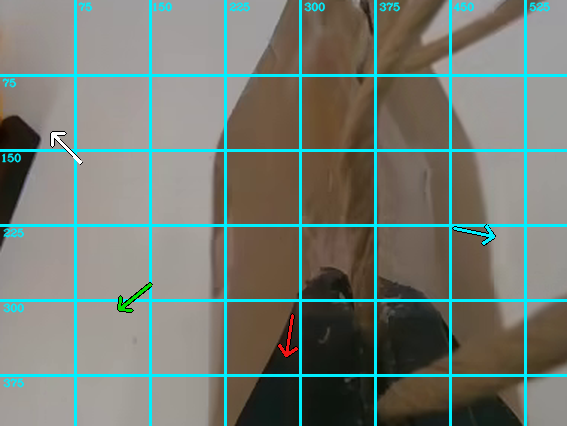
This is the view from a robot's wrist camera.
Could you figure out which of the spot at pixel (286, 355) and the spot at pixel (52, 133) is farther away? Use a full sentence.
Between the spot at pixel (286, 355) and the spot at pixel (52, 133), the more distant from the lens is the spot at pixel (52, 133).
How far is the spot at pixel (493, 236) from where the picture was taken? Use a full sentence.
The spot at pixel (493, 236) has a depth from the camera of 9.0 in.
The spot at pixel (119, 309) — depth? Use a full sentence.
From the viewpoint of this photo, the spot at pixel (119, 309) is 11.2 in away.
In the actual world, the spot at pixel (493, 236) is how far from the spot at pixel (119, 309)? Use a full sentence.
The estimated distance from the spot at pixel (119, 309) to the spot at pixel (493, 236) is 6.9 in.
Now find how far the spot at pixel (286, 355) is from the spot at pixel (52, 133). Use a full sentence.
The estimated distance from the spot at pixel (286, 355) to the spot at pixel (52, 133) is 13.9 in.
